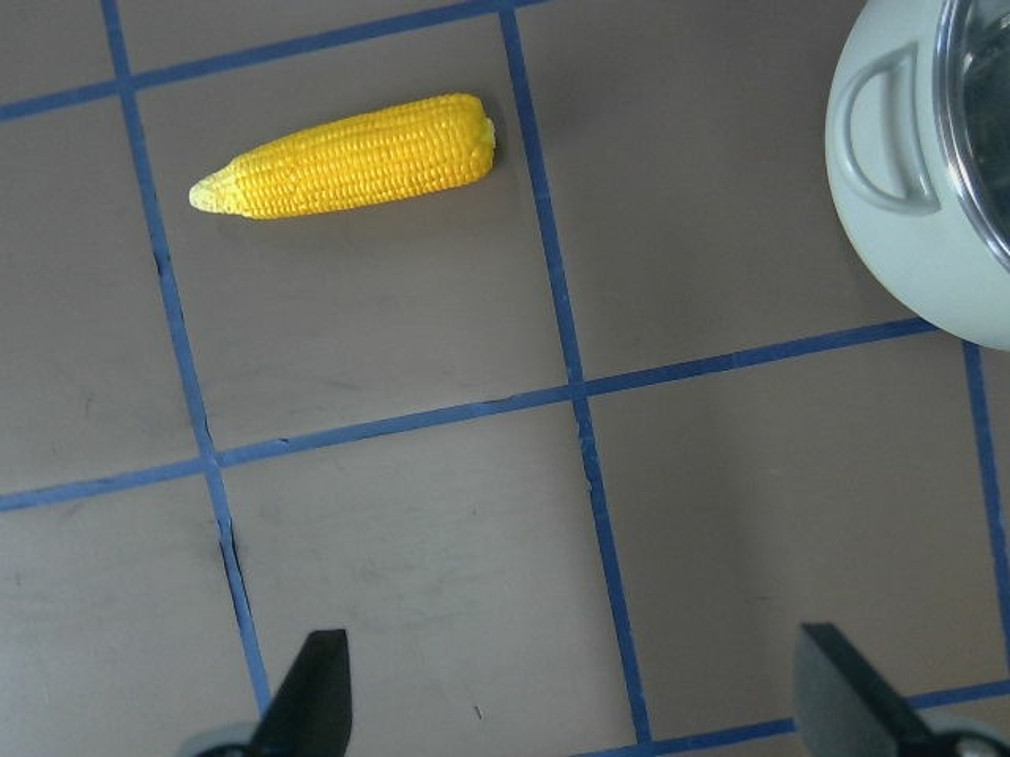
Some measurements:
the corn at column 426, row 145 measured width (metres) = 0.050
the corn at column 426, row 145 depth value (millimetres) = 407
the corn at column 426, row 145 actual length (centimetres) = 18.7
